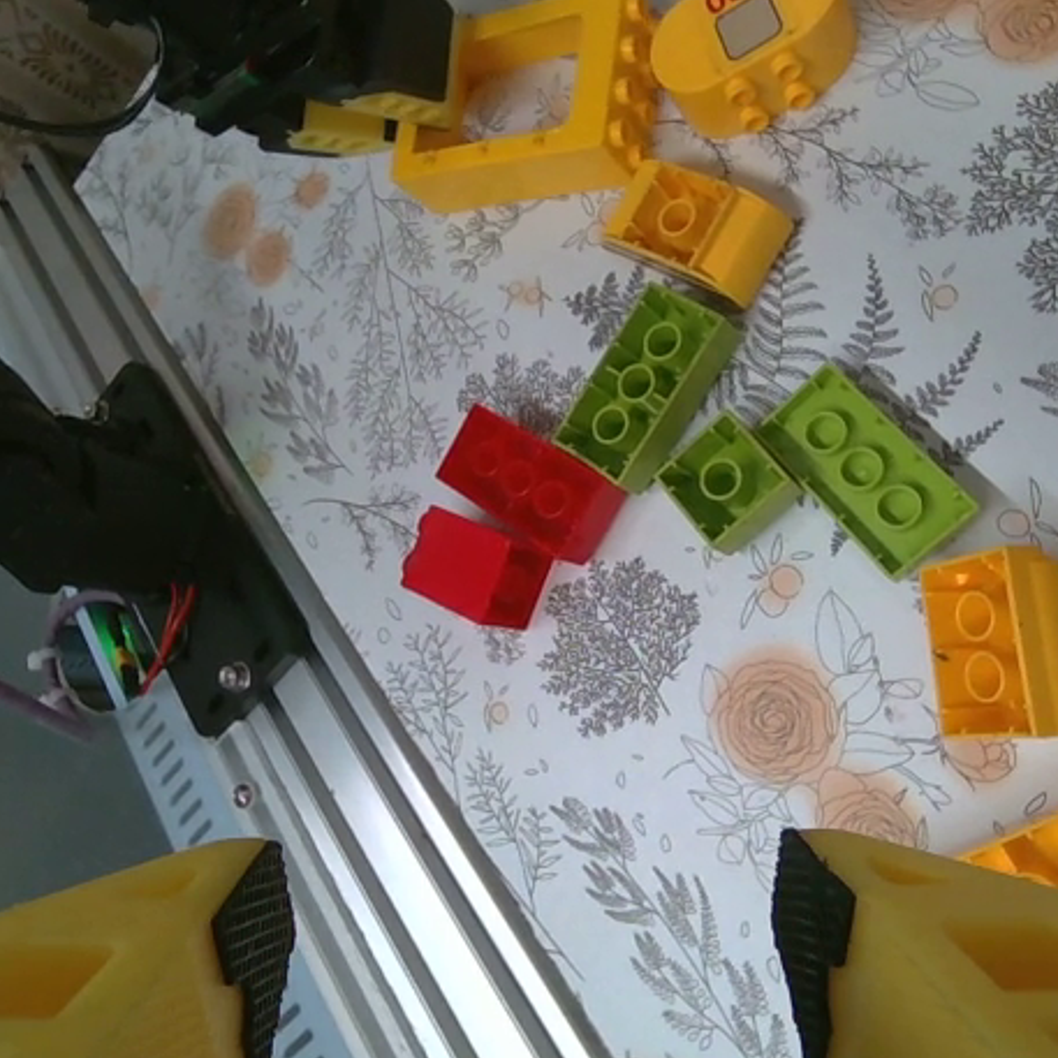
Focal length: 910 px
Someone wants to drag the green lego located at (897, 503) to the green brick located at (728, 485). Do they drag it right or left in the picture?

left

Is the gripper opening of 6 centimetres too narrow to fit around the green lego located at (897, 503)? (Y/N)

N

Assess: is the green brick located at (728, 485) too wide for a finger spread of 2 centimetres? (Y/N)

Y

